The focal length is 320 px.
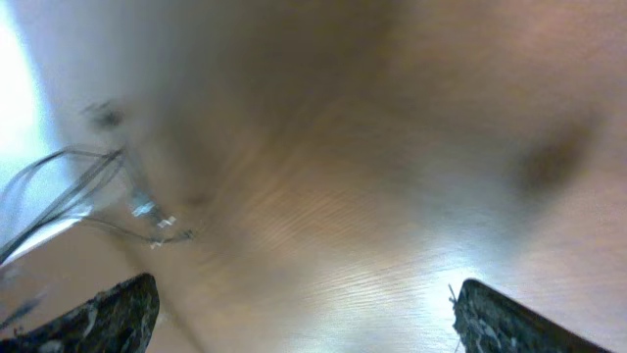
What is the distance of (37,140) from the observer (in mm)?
624

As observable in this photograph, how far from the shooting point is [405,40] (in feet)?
0.310

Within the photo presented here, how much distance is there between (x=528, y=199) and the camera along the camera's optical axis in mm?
95

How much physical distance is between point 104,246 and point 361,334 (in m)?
1.029

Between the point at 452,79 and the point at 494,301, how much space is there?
0.198ft

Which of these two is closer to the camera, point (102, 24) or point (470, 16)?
point (470, 16)

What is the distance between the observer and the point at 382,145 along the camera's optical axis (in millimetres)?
119

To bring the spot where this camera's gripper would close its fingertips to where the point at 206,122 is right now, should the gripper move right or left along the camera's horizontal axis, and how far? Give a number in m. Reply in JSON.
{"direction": "left", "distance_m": 0.066}

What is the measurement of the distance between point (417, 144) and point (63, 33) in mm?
347

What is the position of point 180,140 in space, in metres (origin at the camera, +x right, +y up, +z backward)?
(-0.099, 0.027, -0.242)

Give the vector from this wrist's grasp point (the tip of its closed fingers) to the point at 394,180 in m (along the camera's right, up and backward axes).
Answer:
(0.033, 0.033, -0.030)

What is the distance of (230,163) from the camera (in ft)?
0.680

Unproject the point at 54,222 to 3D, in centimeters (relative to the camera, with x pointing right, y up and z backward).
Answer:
(-73.5, -13.1, -90.3)

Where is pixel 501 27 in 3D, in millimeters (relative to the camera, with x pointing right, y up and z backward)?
(47, 37, -78)

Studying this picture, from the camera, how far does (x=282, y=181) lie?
17.7 centimetres

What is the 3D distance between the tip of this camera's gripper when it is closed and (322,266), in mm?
105

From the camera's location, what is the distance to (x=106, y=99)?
0.310m

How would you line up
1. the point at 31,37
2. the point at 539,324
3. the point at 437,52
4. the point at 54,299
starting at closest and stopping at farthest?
the point at 539,324
the point at 437,52
the point at 31,37
the point at 54,299

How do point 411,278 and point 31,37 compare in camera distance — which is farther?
point 31,37

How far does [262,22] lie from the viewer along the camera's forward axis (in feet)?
0.417

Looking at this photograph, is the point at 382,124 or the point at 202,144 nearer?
the point at 382,124

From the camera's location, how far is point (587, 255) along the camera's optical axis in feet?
0.302

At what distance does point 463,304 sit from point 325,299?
14.0 centimetres

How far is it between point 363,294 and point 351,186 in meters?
0.076

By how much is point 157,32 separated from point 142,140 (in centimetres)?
14.6

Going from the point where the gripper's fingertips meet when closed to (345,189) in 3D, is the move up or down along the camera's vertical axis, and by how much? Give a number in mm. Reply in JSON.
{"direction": "up", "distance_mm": 29}

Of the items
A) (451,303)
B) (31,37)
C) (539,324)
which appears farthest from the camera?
(31,37)
